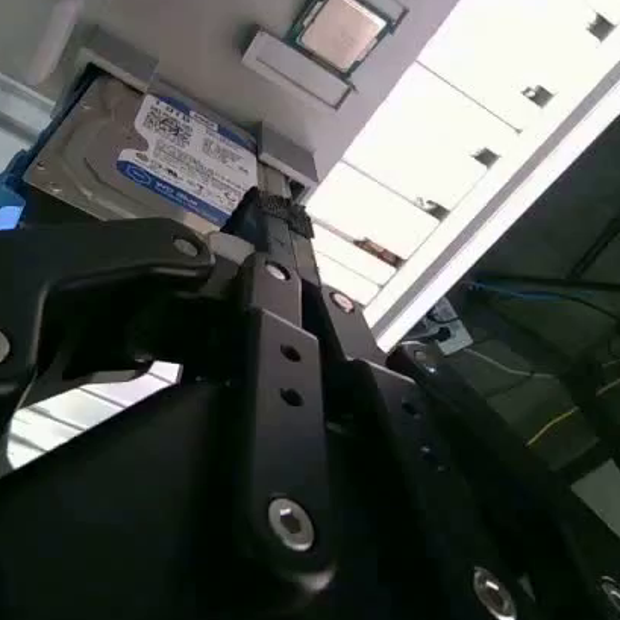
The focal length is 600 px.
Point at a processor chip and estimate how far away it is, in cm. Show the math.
Position in the image: (341, 31)
Opposite edges: (311, 11), (369, 50)
Size in the image = sqrt((369 - 311)^2 + (50 - 11)^2) = 70 px
Actual size: about 3.3 cm
Depth = focal length * actual size / size in the image = 600 * 3.3 / 70 = 28.3 cm
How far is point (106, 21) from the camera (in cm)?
28.9
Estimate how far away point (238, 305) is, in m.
0.11
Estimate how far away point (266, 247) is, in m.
0.14
